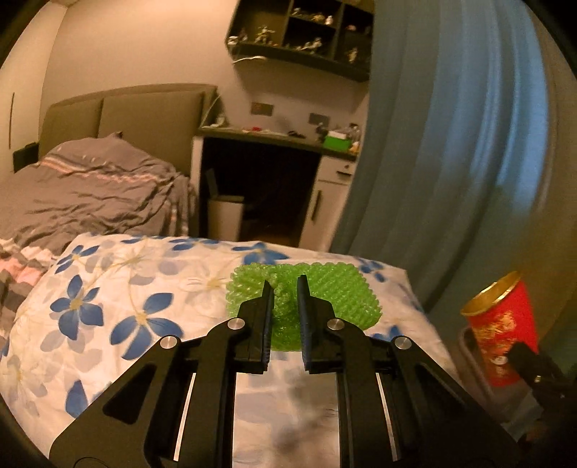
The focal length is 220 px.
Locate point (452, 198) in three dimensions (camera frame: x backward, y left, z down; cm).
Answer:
(-55.0, -53.4, -9.7)

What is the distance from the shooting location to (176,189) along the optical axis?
102.8cm

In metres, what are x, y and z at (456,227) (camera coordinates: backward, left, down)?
(-0.533, -0.530, -0.005)

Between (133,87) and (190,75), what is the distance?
46.8 cm

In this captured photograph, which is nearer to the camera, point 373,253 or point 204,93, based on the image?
point 373,253

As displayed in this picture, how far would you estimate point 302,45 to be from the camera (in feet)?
3.620

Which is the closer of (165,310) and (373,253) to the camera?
(165,310)

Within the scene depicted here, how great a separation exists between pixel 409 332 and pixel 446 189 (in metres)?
0.541

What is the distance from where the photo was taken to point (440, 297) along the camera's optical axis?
0.625 metres

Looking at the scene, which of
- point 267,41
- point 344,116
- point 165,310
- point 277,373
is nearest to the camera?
point 277,373

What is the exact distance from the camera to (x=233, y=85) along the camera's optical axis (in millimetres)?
1332

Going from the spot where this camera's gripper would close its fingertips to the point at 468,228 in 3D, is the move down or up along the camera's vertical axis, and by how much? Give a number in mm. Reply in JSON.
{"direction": "up", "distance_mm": 37}

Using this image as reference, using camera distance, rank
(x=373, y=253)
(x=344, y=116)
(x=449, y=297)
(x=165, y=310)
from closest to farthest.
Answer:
(x=165, y=310) → (x=449, y=297) → (x=373, y=253) → (x=344, y=116)

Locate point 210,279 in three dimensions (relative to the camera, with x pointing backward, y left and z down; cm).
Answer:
(-29.8, 10.9, 7.3)

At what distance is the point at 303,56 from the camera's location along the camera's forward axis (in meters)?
1.125

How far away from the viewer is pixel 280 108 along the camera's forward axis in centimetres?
148.6

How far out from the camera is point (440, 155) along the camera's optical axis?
0.588m

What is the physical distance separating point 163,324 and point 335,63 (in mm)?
1630

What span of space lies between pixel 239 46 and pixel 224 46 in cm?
27.3

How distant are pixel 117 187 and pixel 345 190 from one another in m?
1.261

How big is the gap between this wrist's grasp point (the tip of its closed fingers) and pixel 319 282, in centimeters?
3.5

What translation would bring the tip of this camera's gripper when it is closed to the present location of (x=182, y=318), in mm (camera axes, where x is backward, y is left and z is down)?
(-98, 125, 73)

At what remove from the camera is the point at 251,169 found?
1429 mm

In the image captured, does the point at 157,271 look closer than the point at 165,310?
No

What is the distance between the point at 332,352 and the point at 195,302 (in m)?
0.237

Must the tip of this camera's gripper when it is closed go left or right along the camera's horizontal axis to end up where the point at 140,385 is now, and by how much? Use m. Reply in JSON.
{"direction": "left", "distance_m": 0.049}

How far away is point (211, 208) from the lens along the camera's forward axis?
53.48 inches
